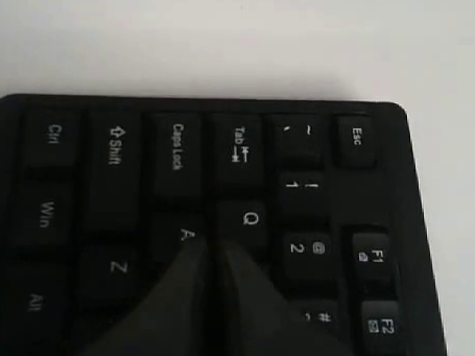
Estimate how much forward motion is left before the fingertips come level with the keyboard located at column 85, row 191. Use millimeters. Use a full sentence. The fingertips would come level with the keyboard located at column 85, row 191 after a forward move of 39 millimeters.
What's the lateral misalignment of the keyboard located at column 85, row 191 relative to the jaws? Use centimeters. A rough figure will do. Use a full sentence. The sideways correction needed to align the end effector with the keyboard located at column 85, row 191 is 4 centimeters left.
